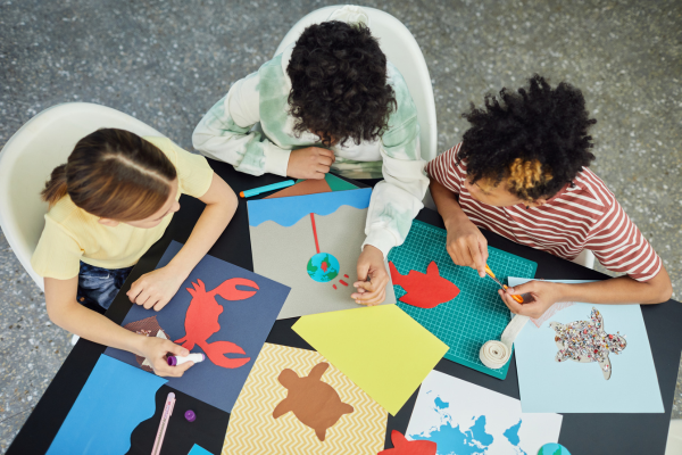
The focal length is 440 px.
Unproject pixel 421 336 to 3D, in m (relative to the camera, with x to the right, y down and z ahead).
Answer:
(0.15, 0.21, 0.85)

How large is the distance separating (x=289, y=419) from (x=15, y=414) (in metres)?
1.18

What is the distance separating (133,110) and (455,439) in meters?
1.69

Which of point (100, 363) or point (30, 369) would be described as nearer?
point (100, 363)

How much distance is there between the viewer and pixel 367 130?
0.84 metres

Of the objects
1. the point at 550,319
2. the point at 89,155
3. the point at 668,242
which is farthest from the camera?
the point at 668,242

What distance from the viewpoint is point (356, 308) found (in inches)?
34.3

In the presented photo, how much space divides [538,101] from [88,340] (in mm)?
928

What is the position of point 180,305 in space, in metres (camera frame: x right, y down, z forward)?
(-0.31, 0.15, 0.87)

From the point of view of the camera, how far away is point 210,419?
782mm

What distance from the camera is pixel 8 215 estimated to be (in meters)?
0.87

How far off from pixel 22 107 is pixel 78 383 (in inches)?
57.8

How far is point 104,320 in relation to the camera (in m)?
0.83

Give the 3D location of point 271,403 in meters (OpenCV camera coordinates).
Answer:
(-0.12, 0.31, 0.79)

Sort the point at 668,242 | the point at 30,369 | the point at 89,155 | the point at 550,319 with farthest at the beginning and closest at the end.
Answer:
1. the point at 668,242
2. the point at 30,369
3. the point at 550,319
4. the point at 89,155

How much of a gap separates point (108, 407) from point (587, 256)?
1.10 meters

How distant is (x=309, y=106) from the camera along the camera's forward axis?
0.79m

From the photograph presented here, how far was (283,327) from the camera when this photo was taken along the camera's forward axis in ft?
2.79

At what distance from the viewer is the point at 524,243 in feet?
3.25

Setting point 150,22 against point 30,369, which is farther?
point 150,22

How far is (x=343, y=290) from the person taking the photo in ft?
2.91

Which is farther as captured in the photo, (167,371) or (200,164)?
(200,164)

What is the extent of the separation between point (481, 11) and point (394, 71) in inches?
53.6
